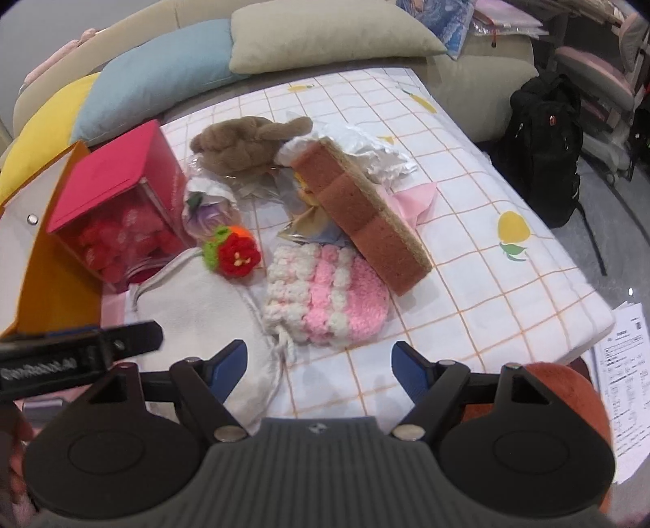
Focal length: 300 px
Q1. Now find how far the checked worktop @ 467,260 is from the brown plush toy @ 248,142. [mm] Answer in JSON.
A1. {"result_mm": 228}

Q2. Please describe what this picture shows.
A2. A black gripper faces a table with a checked, lemon-patterned cover holding assorted soft items and a pink box, with a cushioned sofa behind it.

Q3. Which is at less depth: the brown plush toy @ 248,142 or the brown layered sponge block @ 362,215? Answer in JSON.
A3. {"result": "brown layered sponge block"}

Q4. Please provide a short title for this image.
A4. Assorted Soft Items Before a Gripper

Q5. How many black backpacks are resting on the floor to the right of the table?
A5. One backpack

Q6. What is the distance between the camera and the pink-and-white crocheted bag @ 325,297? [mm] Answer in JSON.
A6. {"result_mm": 221}

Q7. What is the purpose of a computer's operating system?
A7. It manages the computer's hardware and provides services that allow other programs to run.

